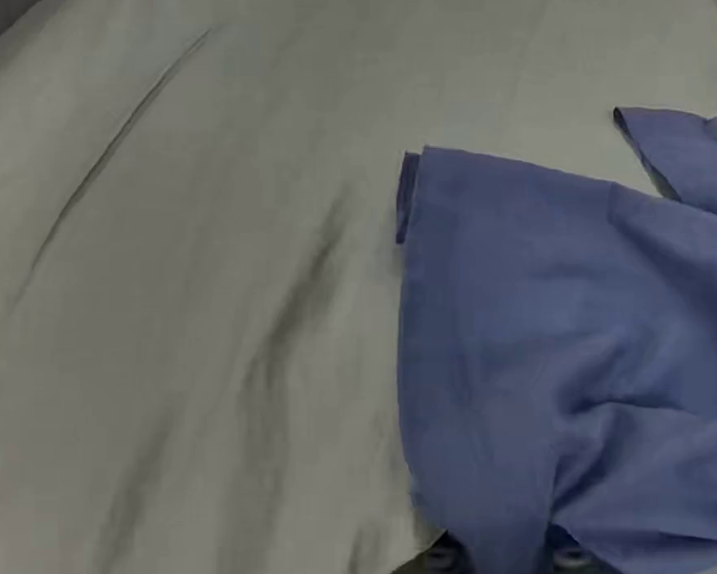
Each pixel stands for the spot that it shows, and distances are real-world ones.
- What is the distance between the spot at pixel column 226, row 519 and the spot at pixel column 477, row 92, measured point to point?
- 28 cm
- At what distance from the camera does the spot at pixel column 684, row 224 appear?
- 18 cm
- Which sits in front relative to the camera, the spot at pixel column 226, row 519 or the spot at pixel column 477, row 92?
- the spot at pixel column 226, row 519
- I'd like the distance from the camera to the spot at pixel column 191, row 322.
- 21 cm
